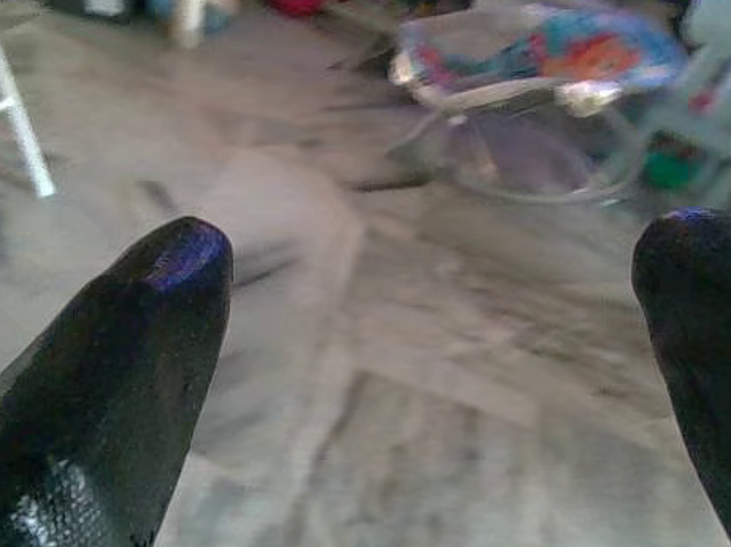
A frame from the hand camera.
Query: Does the camera see pixel (379, 386) at a greater distance than pixel (446, 543)?
Result: yes
Query: Does the camera see pixel (284, 371) at a greater distance than pixel (712, 256)?
Result: yes
Query: Depth of pixel (592, 487) from the viewer? I need it in mm. Leave out the unit.
Result: 1011
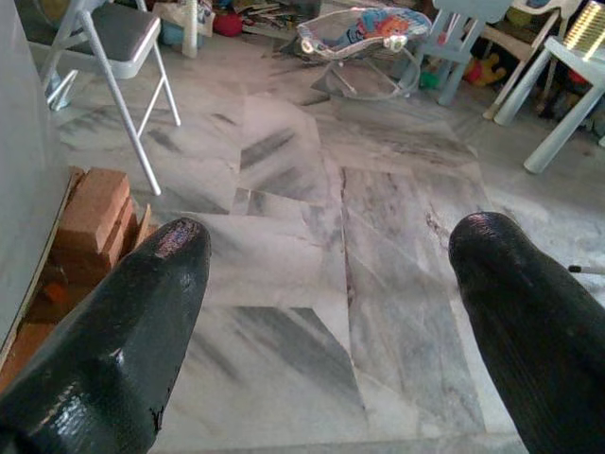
Query: Does the camera see pixel (477, 287) at a greater distance than pixel (401, 305)?
Result: no
Query: Does the camera see pixel (129, 209) at a greater distance than pixel (533, 288)?
Result: yes
Query: Depth of pixel (322, 406) from the viewer? I need it in mm. Leave out the unit.
Result: 837
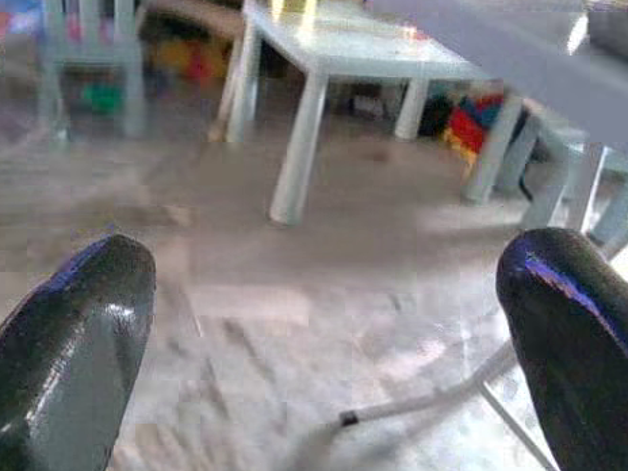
Query: Does the camera see the grey table at (490, 42) at a greater distance than pixel (376, 314)?
Result: no
Query: Does the camera see pixel (508, 391) at a greater distance than pixel (589, 136)?
Result: yes
Query: Depth of pixel (406, 401) from the viewer? I need it in mm. Leave out the unit.
Result: 1082
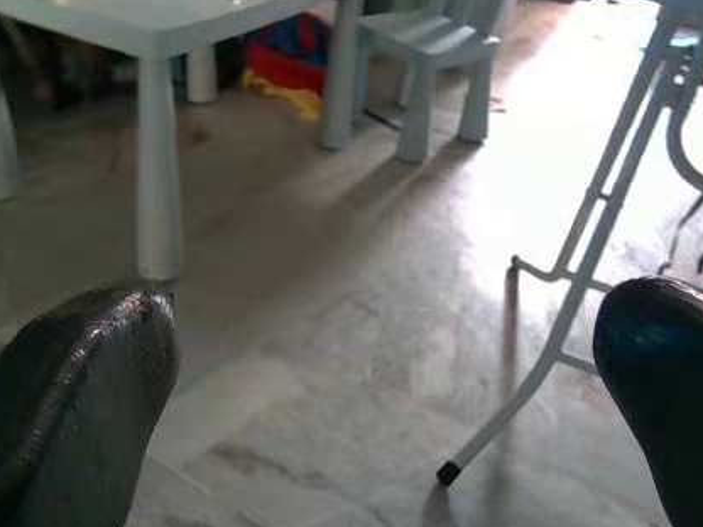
Query: Does the camera see pixel (75, 431) at a greater distance than pixel (490, 456)?
Result: no
Query: Does the camera see pixel (587, 262) at a greater distance than pixel (653, 412)?
Result: yes
Query: Depth of pixel (531, 374) from the viewer? I need it in mm. Leave out the unit.
Result: 1019
